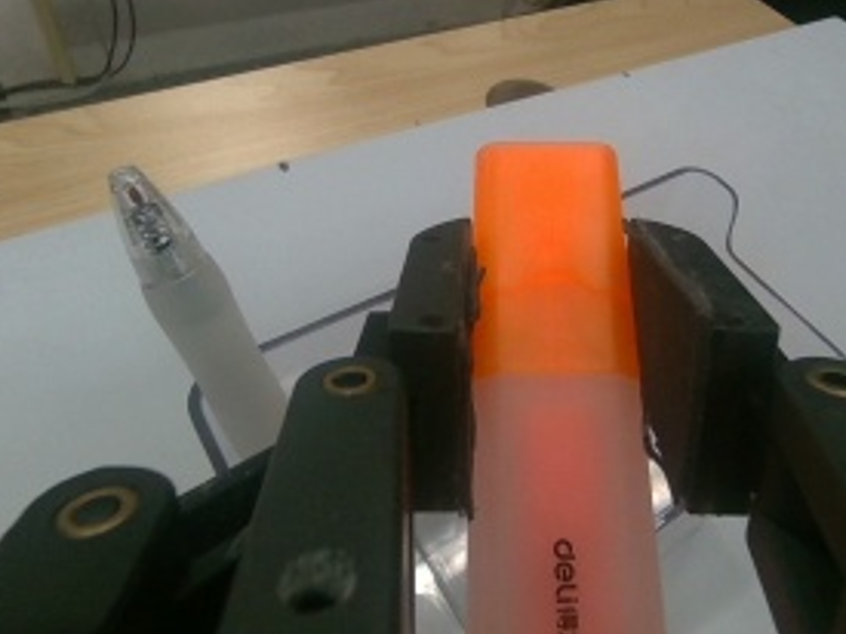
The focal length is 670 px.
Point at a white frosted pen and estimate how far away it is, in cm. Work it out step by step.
Location: (189, 312)
Opposite edges: (162, 325), (228, 287)
Size in the image = sqrt((228 - 162)**2 + (325 - 287)**2) = 76 px
Physical size ~ 1.1 cm
Depth = focal length * physical size / size in the image = 670 * 1.1 / 76 = 9.7 cm
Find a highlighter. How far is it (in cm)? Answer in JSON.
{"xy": [546, 361], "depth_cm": 8.1}
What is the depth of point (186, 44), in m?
1.53
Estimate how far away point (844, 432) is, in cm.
6.2
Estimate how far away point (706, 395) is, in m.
0.07
